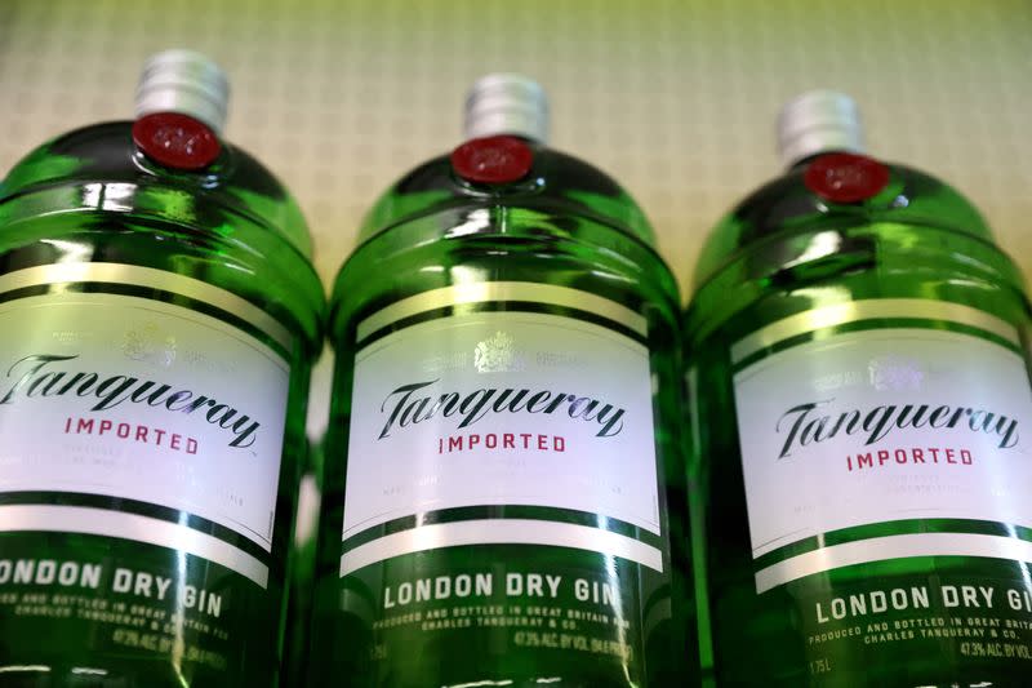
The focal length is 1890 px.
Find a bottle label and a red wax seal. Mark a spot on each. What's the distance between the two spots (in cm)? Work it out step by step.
Bottle label: at (501, 427), depth ≈ 58.0 cm
Red wax seal: at (845, 177), depth ≈ 67.8 cm
Gap across the image ≈ 15.0 cm
Depth gap = 67.8 − 58.0 = 9.8 cm
Total distance = √(gap across the image² + depth gap²) = √(15.0² + 9.8²) = 17.9 cm
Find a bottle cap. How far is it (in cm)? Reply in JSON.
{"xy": [183, 88], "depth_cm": 67.6}
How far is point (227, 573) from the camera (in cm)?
56.9
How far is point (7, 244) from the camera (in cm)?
61.6
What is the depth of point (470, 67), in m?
0.817
